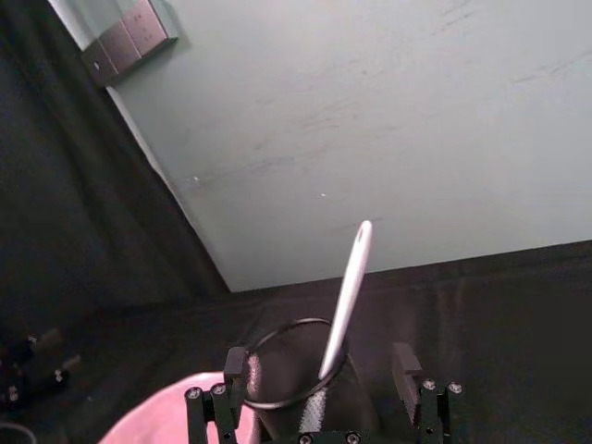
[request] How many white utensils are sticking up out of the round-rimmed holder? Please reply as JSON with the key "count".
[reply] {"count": 1}
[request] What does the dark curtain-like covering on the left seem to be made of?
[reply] It seems to be made of black fabric.
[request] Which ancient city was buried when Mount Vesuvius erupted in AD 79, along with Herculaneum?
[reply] Pompeii
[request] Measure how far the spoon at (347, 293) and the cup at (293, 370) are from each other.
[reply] 10.2 centimetres
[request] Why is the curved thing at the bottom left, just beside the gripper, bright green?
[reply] It isn't green; the curved thing there is pink.
